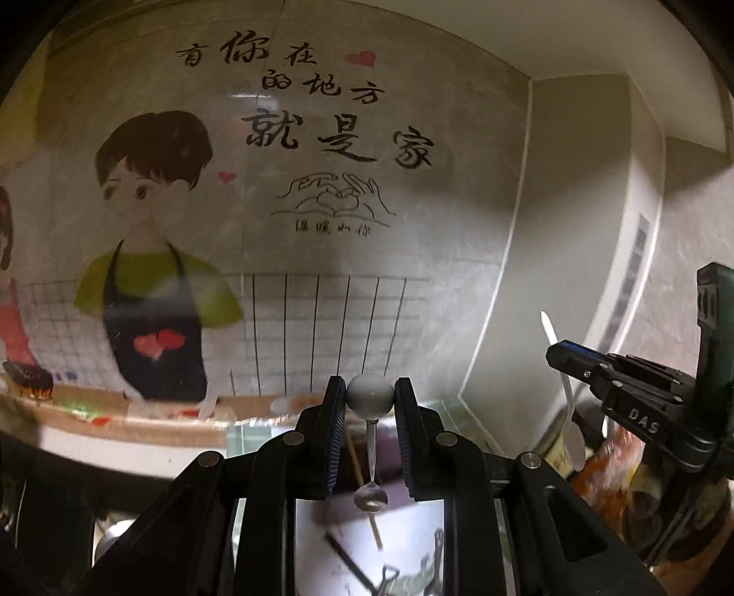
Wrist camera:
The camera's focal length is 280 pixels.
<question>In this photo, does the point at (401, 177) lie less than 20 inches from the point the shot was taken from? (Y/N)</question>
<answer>Y</answer>
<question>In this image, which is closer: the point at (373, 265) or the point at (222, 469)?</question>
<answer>the point at (222, 469)</answer>
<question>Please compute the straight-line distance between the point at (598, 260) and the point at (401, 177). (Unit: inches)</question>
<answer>roughly 11.0 inches</answer>
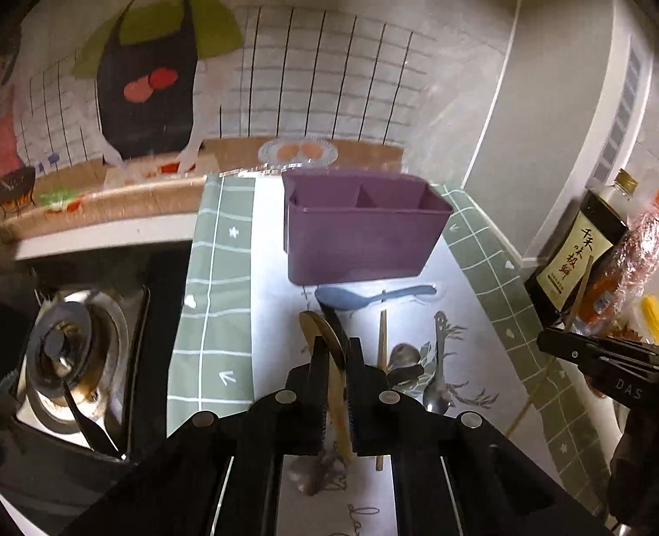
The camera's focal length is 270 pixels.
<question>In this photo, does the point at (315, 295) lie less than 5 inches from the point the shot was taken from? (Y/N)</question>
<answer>N</answer>
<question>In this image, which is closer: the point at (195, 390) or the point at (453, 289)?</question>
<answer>the point at (195, 390)</answer>
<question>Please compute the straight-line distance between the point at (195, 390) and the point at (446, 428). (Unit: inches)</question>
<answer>roughly 8.4 inches</answer>
